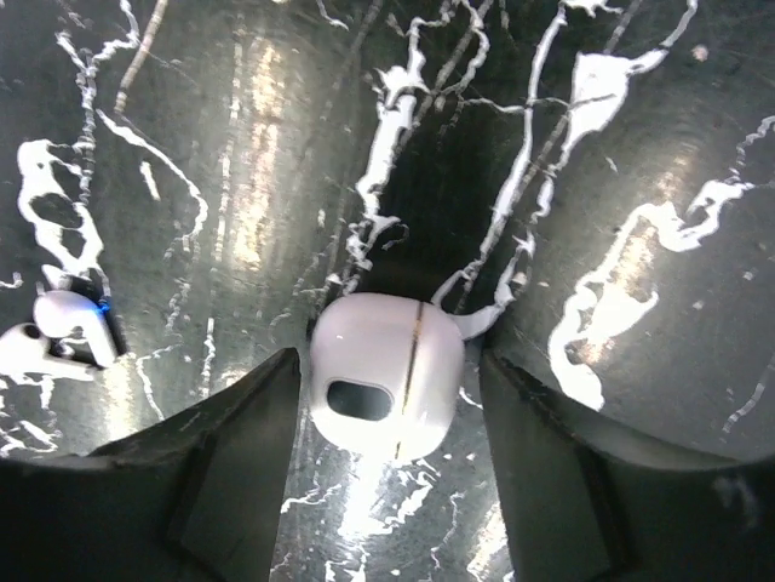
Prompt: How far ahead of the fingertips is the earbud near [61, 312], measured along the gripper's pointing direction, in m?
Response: 0.015 metres

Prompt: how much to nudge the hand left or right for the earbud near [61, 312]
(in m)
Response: 0.107 metres left

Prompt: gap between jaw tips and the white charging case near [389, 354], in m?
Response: 0.021 metres

